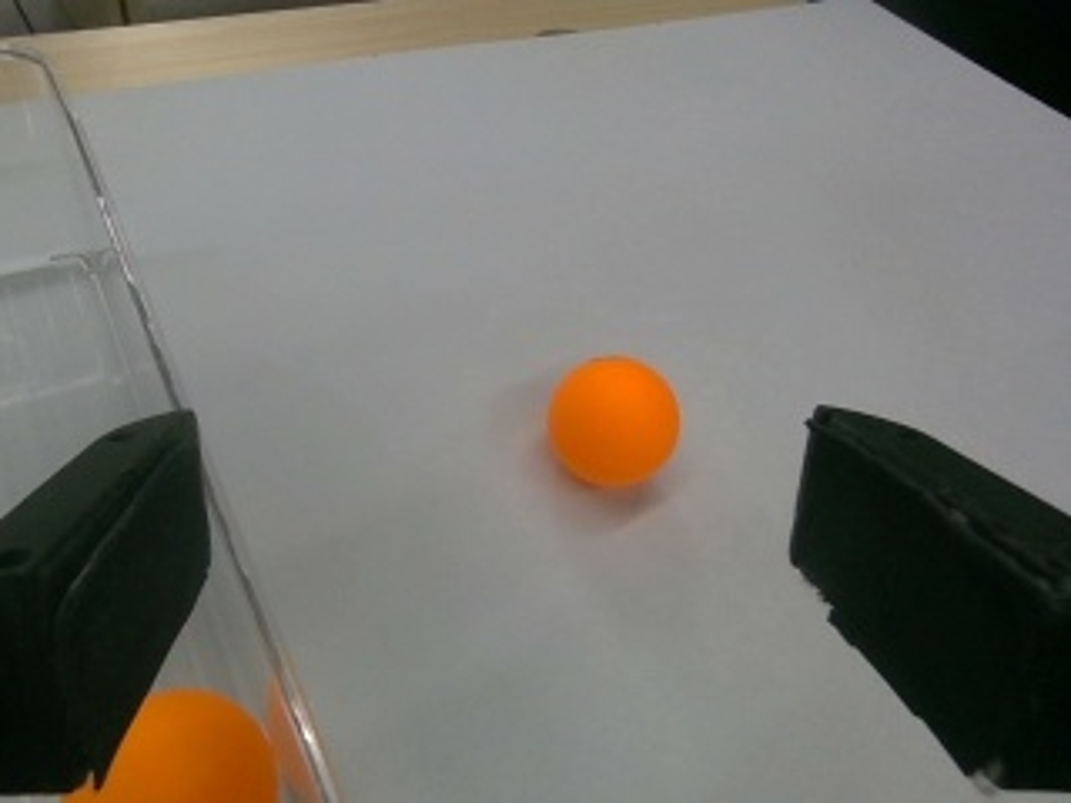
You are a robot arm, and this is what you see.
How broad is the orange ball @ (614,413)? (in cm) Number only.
4
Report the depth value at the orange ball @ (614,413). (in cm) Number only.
21
